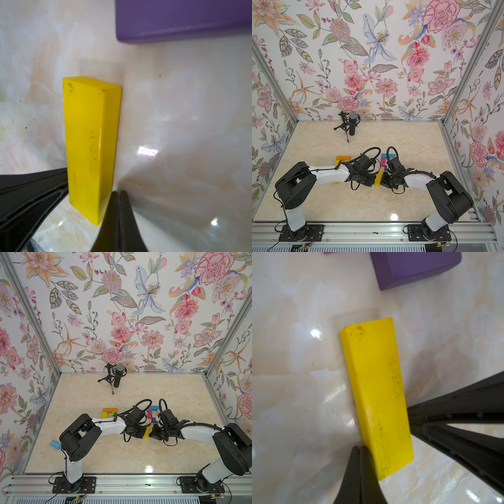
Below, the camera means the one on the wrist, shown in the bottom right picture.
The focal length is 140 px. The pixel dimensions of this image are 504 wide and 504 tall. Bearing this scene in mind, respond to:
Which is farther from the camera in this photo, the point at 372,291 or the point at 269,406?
the point at 372,291

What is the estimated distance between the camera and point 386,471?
8.9 cm

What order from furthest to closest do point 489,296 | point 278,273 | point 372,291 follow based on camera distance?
point 489,296, point 372,291, point 278,273

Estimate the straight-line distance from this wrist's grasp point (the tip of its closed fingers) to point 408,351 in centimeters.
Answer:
7.6

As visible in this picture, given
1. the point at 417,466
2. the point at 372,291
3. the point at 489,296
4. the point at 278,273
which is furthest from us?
the point at 489,296

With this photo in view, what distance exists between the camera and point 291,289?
0.068 m

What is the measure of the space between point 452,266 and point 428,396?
0.295 feet

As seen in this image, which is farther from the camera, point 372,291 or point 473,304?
point 473,304

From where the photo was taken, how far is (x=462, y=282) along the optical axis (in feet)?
0.418

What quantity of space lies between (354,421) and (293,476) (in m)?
0.046

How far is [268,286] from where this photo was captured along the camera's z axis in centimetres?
6.3

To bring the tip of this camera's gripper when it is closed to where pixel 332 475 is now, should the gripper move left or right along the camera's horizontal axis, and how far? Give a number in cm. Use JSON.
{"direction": "left", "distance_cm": 1.8}

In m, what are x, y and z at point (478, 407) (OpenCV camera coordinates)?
(0.050, 0.014, 0.079)

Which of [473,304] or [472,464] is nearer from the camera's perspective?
[472,464]

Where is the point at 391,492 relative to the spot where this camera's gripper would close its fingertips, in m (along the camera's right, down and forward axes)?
(0.022, 0.037, 0.021)

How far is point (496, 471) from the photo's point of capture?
86 millimetres

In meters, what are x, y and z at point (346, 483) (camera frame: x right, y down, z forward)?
(-0.015, 0.045, 0.065)

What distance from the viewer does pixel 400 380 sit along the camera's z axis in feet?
0.287

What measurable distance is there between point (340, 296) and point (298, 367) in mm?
46

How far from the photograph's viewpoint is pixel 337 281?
79mm

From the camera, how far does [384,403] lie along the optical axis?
3.31 inches

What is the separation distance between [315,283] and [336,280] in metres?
0.012

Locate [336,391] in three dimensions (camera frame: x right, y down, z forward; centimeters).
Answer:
(-2.7, 0.8, 8.6)

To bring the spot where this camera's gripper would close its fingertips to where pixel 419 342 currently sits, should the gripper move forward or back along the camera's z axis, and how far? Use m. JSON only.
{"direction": "forward", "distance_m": 0.017}

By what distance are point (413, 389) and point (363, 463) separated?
0.063m

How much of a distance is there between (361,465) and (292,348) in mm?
70

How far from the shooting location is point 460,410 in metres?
0.084
